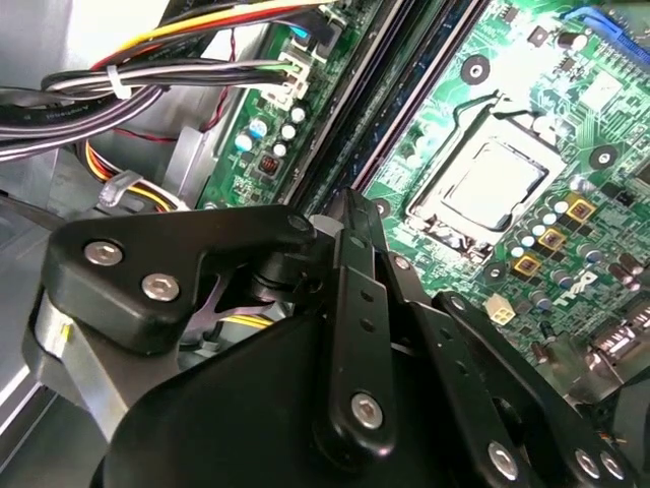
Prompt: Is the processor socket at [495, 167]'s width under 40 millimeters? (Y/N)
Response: N

